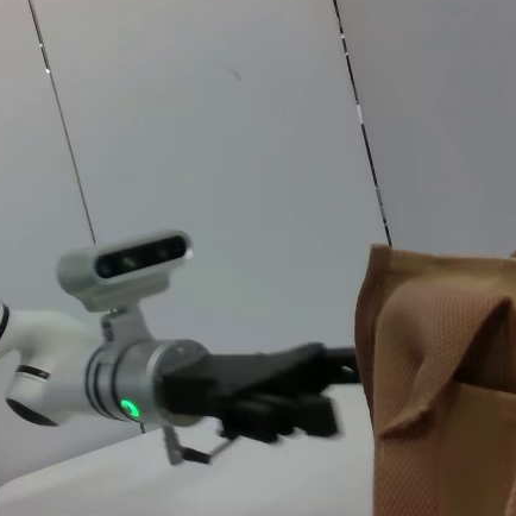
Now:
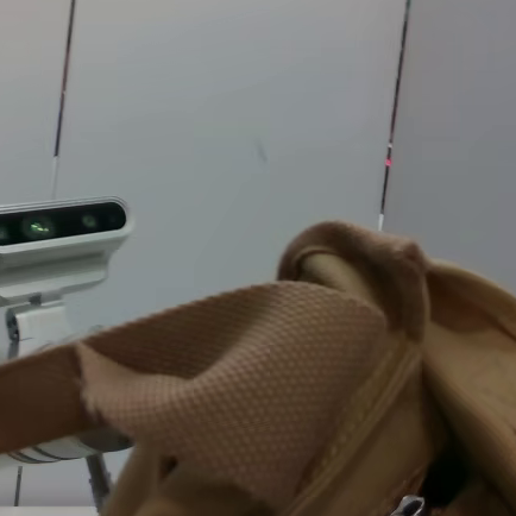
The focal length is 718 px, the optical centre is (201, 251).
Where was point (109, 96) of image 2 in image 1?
[92, 76]
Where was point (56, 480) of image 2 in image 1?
hidden
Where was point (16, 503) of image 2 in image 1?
[143, 433]
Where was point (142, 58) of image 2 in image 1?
[107, 34]
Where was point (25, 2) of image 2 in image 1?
out of view
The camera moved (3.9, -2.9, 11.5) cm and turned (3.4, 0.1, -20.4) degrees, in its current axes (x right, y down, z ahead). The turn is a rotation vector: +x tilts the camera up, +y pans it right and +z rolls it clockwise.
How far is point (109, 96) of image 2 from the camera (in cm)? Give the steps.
Match in image 1: (92, 76)
Lens distortion: small
Without the rotation = (92, 76) rotated by (-3.4, -0.1, 20.4) degrees = (152, 93)
Disparity in x = 152 - 109 = 43 px
Pixels from centre = 152 - 201 = -49 px
Depth = (focal length × move right - pixels from centre × move ahead) / disparity = (718 × 3.9 - (-49) × 11.5) / 43 = (2800.2 - (-563.5)) / 43 = 3363.7 / 43 = 78.2 cm
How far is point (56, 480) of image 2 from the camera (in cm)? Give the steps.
Match in image 1: hidden, so can't triangulate
Depth ≈ 77.1 cm
